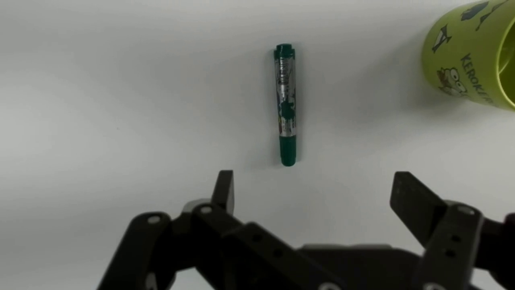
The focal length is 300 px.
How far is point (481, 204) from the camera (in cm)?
33.1
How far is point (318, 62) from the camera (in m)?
0.28
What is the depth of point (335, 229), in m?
0.34
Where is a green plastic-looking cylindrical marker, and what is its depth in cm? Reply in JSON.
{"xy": [285, 51], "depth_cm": 26.5}
